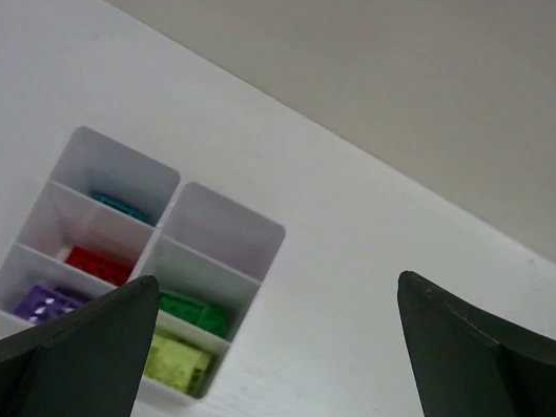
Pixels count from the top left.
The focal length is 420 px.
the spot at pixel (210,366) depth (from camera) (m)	0.350
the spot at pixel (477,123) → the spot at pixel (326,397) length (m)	0.359
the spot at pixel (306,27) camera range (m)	0.489
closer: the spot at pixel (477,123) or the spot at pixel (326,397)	spot at pixel (326,397)
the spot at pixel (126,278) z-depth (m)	0.399
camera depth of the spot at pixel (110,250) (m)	0.402
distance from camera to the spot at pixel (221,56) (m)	0.573
